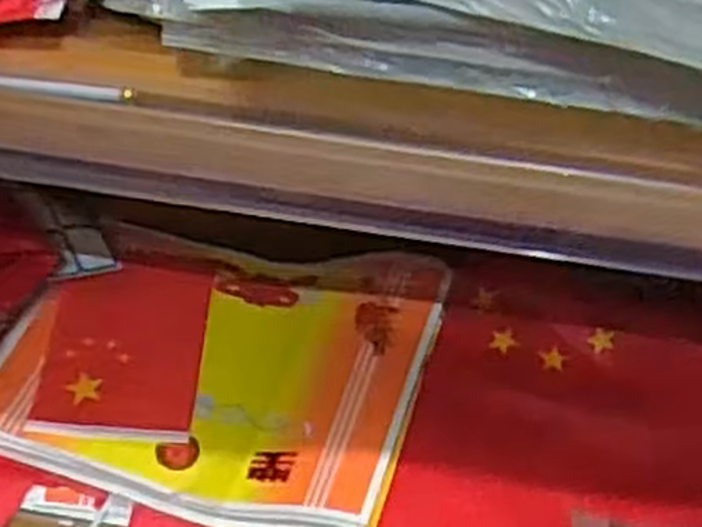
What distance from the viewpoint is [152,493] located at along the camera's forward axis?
0.808 metres

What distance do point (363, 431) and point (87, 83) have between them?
1.227 ft

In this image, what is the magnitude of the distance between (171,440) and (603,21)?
546mm

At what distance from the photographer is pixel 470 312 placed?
862 millimetres

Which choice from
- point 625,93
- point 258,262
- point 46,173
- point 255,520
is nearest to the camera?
point 625,93

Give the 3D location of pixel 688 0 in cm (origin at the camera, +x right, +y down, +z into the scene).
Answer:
(13.5, -10.5, 41.6)

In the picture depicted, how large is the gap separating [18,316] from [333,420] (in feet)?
0.990

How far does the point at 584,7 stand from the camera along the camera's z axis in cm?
42.7

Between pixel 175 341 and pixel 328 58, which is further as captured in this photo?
pixel 175 341

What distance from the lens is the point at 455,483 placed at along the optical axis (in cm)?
75.9

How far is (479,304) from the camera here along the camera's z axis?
868 millimetres

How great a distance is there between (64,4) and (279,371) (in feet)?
1.425

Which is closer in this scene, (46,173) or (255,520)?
(46,173)

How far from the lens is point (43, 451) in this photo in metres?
0.824

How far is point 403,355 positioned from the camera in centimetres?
82.6

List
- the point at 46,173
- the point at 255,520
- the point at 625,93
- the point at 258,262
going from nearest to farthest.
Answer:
the point at 625,93 < the point at 46,173 < the point at 255,520 < the point at 258,262

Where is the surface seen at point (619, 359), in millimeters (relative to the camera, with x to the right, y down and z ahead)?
(222, 79, 840)

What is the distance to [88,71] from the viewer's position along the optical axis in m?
0.527

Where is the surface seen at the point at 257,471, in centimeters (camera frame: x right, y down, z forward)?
(-7.4, 16.5, 80.1)

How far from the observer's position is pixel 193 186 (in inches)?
23.06

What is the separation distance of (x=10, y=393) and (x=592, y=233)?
0.539m

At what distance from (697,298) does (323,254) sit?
337mm

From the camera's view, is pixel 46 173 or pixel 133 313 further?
pixel 133 313
